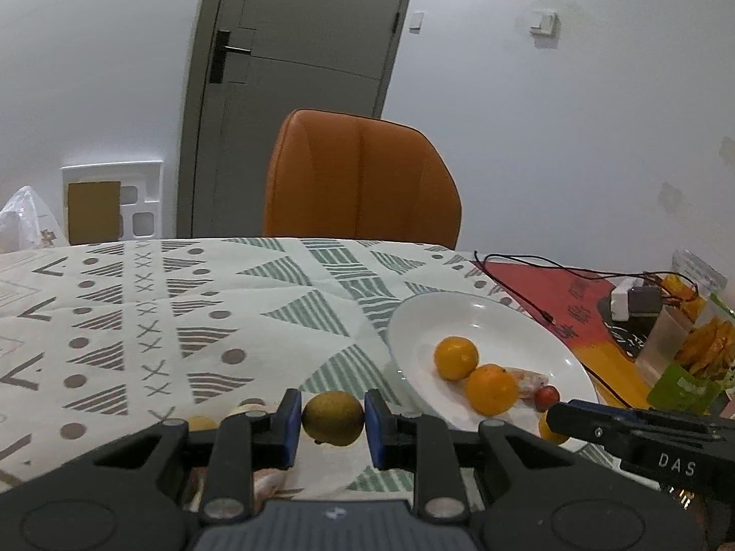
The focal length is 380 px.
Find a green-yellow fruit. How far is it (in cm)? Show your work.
Location: (332, 415)
Opposite edges: (333, 391), (333, 444)
Size in the image = 444 - 391 = 53 px
True size: about 1.9 cm
Distance from the camera = focal length * true size / size in the image = 380 * 1.9 / 53 = 13.6 cm
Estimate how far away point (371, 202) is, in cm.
79.8
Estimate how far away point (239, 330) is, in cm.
29.9
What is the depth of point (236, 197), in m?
1.591
